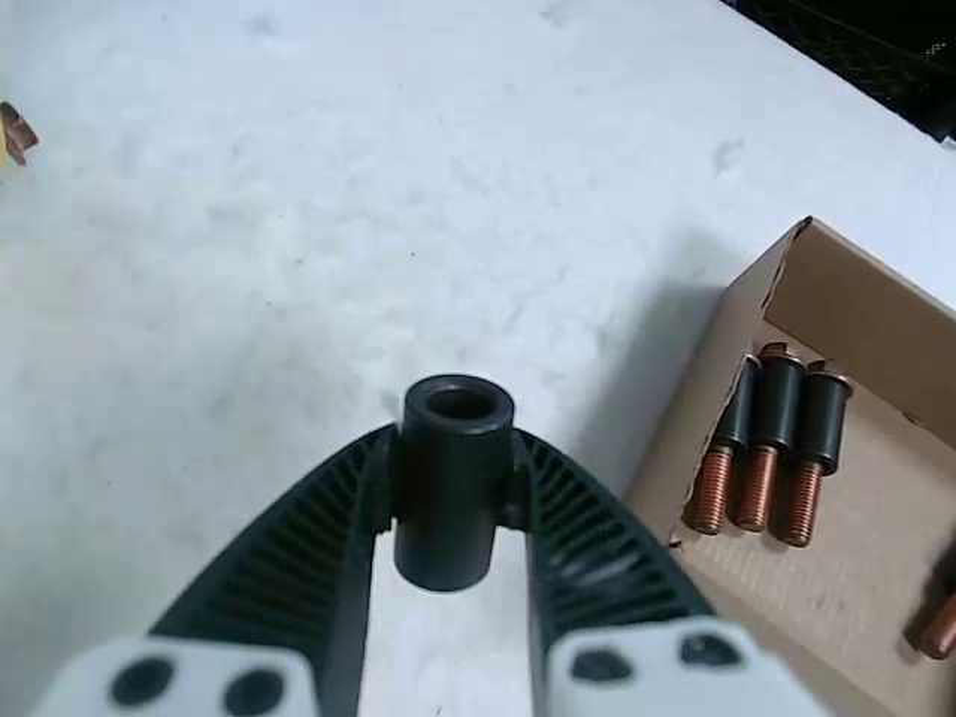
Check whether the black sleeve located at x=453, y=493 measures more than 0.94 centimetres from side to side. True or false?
True

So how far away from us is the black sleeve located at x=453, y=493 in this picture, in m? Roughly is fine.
Looks like 0.12 metres.

